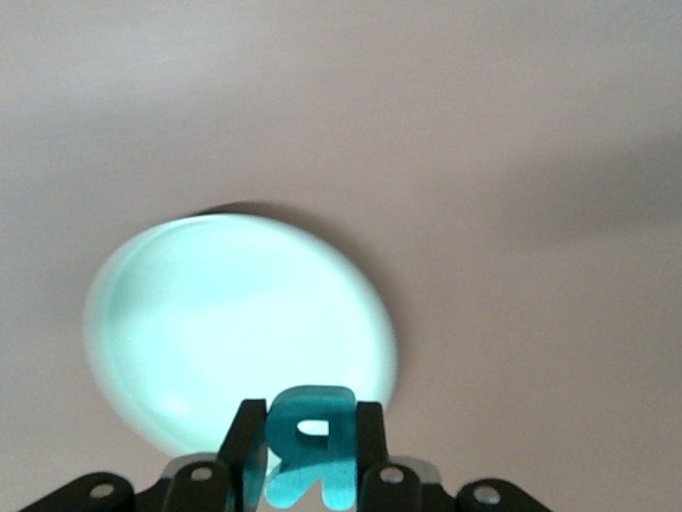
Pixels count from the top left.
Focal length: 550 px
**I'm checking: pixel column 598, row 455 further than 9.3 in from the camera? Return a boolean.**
true

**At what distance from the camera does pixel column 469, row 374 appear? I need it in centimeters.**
38 cm

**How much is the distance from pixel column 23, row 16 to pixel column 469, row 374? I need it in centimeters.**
36 cm

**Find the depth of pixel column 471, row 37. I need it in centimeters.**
30 cm

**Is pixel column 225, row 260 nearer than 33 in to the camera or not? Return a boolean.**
true

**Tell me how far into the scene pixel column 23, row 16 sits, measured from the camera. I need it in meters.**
0.32 m

